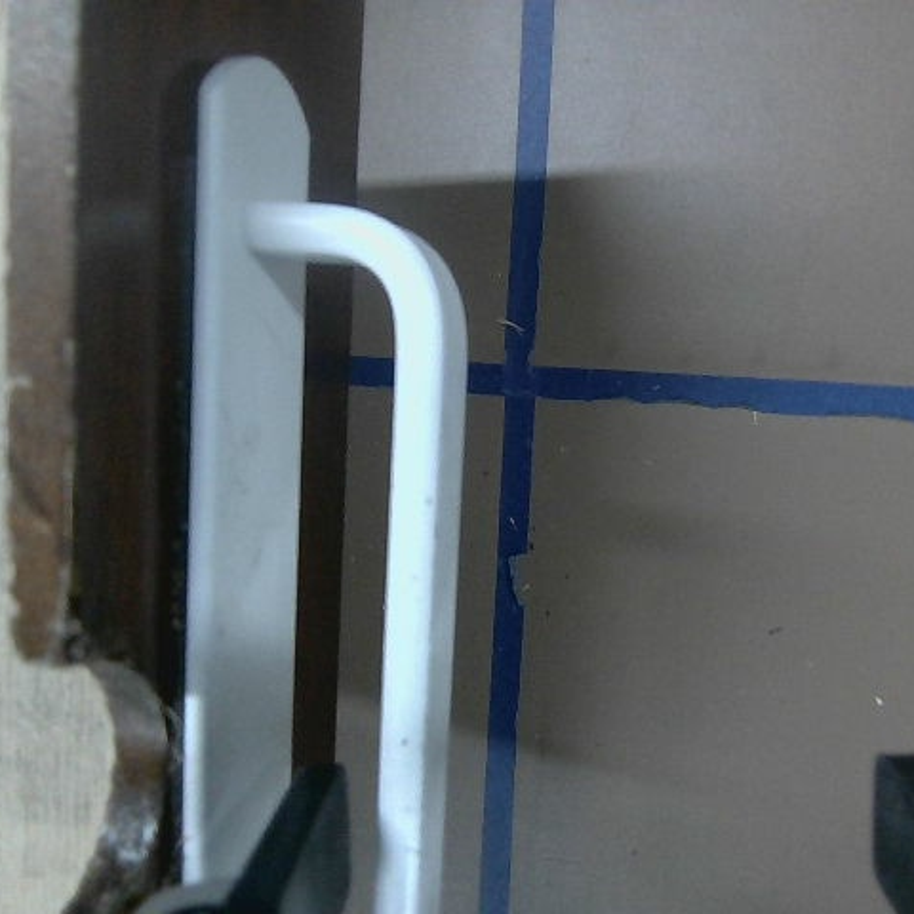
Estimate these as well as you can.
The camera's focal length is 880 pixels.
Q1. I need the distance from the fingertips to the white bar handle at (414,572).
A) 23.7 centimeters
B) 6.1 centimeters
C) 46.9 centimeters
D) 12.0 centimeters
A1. B

